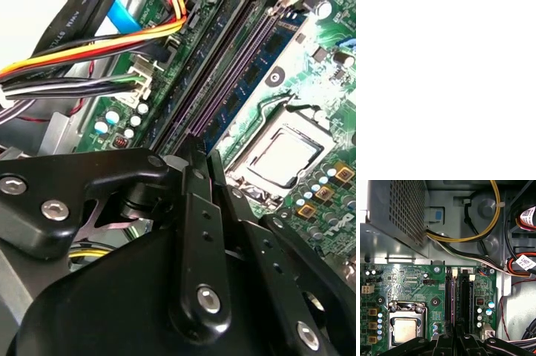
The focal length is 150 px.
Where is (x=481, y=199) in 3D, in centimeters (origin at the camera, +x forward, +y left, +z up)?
(20.5, -4.7, 9.6)

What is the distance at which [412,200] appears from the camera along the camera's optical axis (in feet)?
0.382

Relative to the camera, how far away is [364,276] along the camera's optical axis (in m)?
0.195

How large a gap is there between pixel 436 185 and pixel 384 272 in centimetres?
13.8

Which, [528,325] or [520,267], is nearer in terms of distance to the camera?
[520,267]

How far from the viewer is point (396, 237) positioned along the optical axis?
0.084m

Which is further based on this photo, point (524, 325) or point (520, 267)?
point (524, 325)

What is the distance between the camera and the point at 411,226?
11.6 cm

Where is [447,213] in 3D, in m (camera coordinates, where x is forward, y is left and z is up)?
(0.207, 0.001, 0.077)

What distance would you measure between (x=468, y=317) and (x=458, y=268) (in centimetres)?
6.2

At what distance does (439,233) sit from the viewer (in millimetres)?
207

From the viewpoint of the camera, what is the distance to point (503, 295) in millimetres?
200

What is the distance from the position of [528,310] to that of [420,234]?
0.180 meters

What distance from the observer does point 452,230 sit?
206 millimetres

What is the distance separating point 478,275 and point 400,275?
104 millimetres

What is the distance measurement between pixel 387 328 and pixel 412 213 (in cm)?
15.3

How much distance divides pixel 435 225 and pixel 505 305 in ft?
0.490

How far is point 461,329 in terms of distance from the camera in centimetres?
12.4

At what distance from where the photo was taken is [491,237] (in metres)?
0.204

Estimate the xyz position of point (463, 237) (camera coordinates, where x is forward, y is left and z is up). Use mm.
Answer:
(205, -22, 43)

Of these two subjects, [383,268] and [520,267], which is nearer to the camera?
[520,267]
